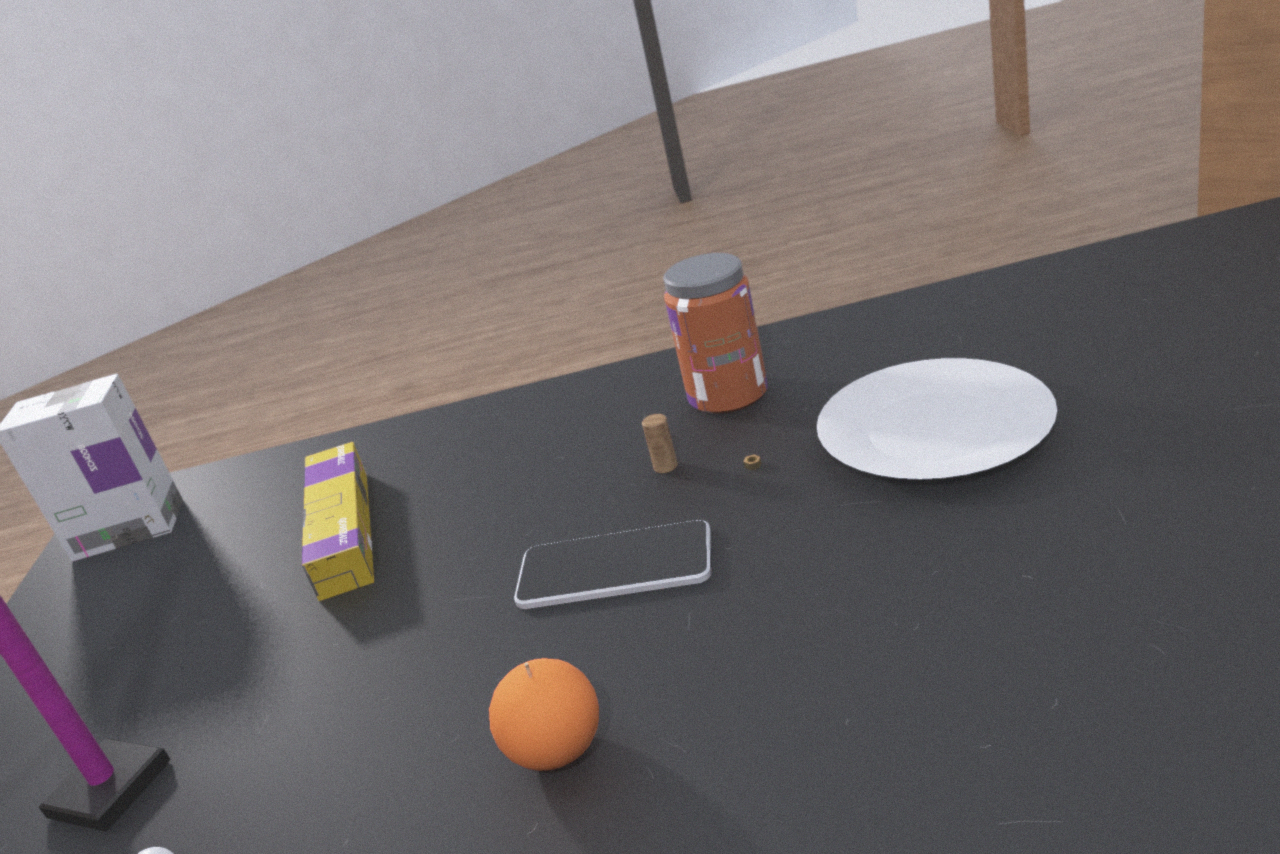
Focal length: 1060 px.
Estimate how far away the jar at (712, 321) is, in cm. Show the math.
Actual size: about 14.8 cm
Edges: (698, 255), (733, 411)
Size in the image = sqrt((733 - 698)^2 + (411 - 255)^2) = 160 px
Distance = focal length * actual size / size in the image = 1060 * 14.8 / 160 = 98.0 cm
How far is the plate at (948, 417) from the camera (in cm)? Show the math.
Actual size: about 19.3 cm
Edges: (817, 425), (1056, 411)
Size in the image = sqrt((1056 - 817)^2 + (425 - 411)^2) = 239 px
Distance = focal length * actual size / size in the image = 1060 * 19.3 / 239 = 85.6 cm
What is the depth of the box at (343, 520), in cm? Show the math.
Actual size: about 5.5 cm
Edges: (303, 523), (369, 519)
Size in the image = sqrt((369 - 303)^2 + (523 - 519)^2) = 66 px
Distance = focal length * actual size / size in the image = 1060 * 5.5 / 66 = 88.3 cm
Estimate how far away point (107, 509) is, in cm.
102.0
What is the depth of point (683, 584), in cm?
78.9
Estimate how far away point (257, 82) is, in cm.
381.4
